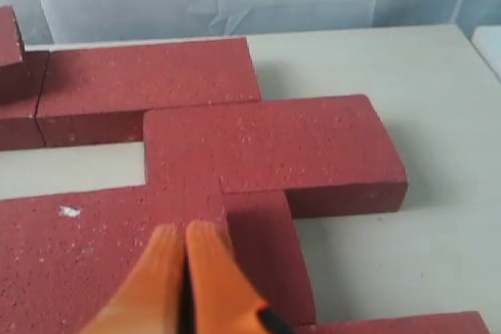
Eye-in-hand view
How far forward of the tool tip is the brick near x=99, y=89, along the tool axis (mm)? 432 millimeters more.
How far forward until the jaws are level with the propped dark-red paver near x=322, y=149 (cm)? About 33.8 centimeters along the axis.
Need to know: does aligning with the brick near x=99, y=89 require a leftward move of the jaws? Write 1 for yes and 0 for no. 1
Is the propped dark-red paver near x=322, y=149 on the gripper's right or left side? Confirmed: right.
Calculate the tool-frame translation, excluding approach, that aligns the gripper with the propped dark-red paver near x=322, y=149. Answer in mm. Shift 130 millimeters right and 115 millimeters down.
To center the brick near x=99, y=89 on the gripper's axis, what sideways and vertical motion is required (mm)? Move the gripper 93 millimeters left and 82 millimeters down.
